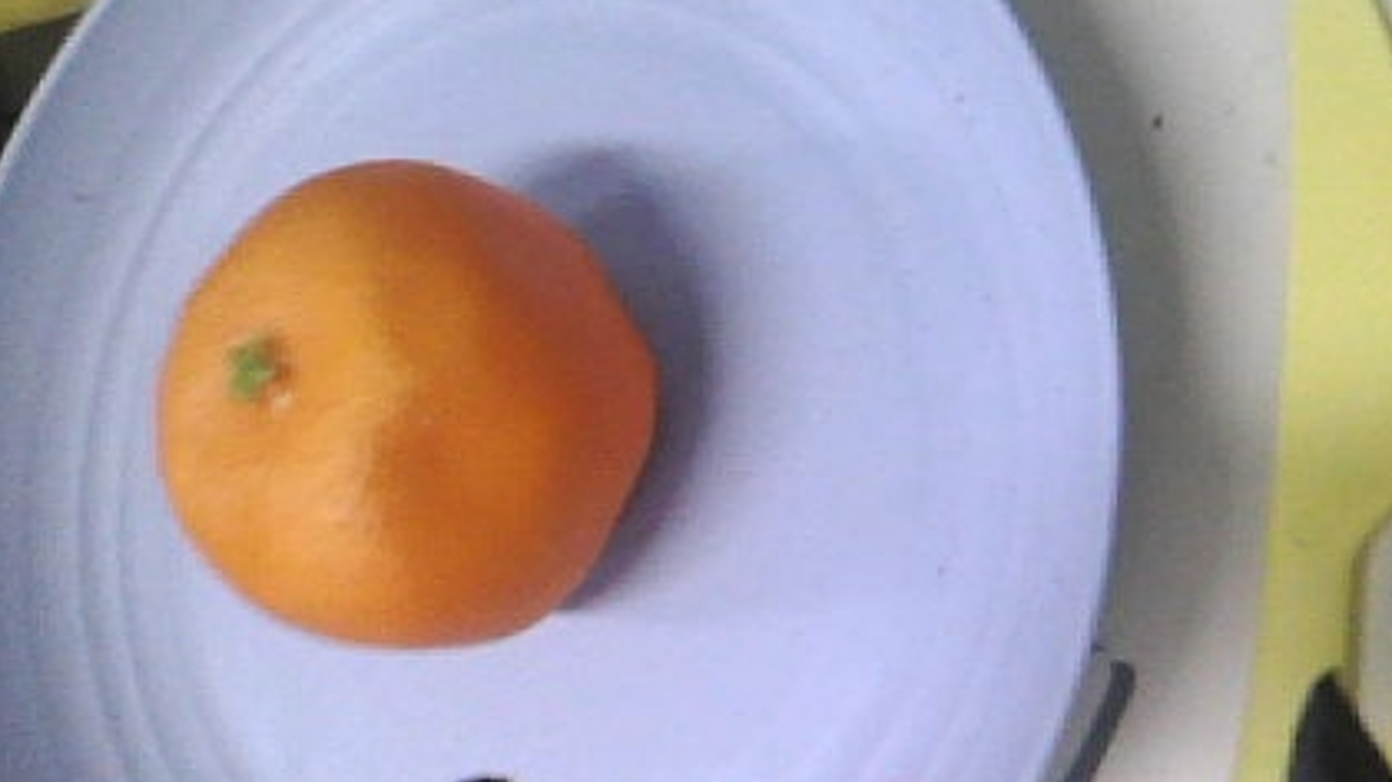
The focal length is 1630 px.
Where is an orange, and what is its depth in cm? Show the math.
Position in the image: (409, 376)
Edge pixels: (188, 299), (618, 514)
Span in the image = √((618 - 188)² + (514 - 299)²) = 481 px
Physical span ≈ 6.8 cm
Depth = focal length × physical span / span in the image = 1630 × 6.8 / 481 = 23.0 cm
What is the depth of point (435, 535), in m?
0.221
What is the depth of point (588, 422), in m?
0.230
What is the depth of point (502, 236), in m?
0.229
